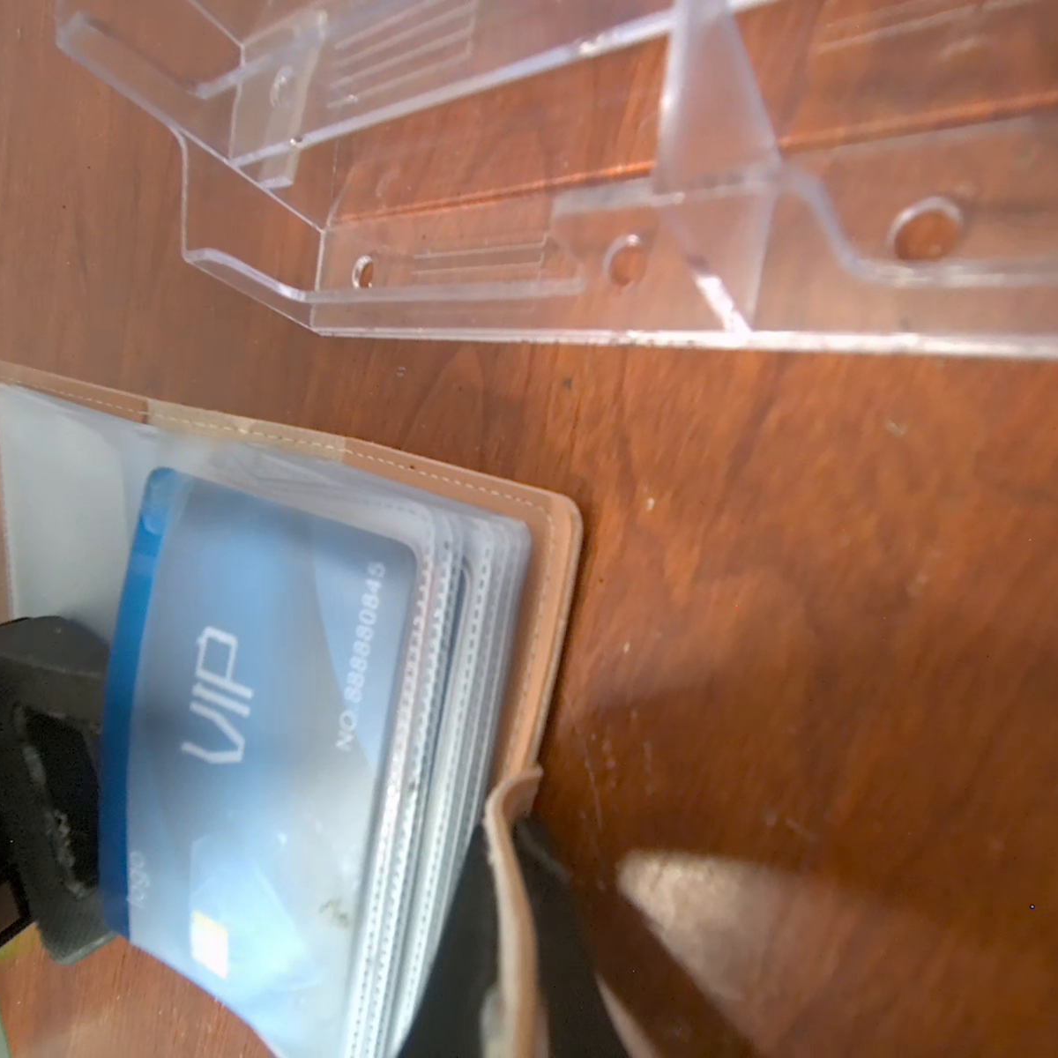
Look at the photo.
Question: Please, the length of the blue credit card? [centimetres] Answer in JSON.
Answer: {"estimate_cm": 8.6}

